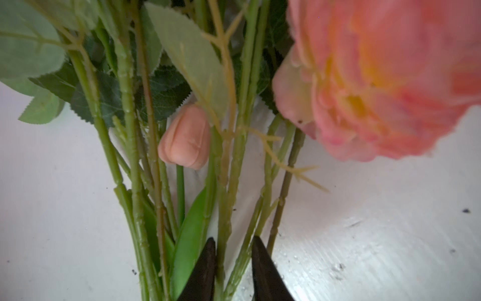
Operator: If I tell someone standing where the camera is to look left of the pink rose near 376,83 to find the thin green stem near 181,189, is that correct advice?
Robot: Yes.
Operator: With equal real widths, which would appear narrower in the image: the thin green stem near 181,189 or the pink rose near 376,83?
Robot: The thin green stem.
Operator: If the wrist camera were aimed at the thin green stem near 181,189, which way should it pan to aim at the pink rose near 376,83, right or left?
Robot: Right.
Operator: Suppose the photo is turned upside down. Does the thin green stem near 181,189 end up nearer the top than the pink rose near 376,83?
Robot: Yes.
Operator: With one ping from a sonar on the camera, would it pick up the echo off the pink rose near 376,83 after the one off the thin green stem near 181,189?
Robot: No.
